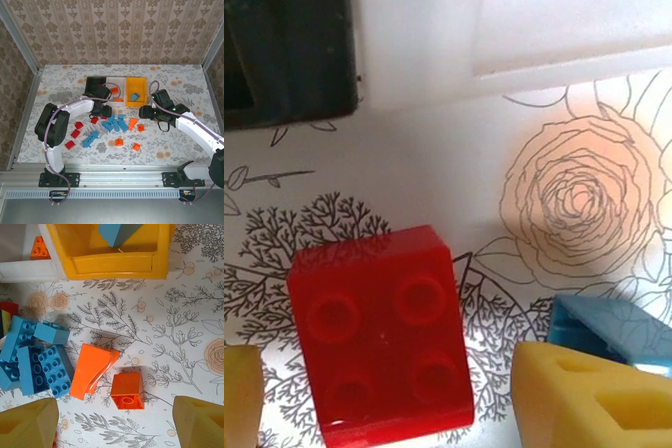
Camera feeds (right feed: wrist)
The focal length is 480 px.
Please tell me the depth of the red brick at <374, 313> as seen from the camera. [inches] 3 inches
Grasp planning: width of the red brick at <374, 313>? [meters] 0.03 meters
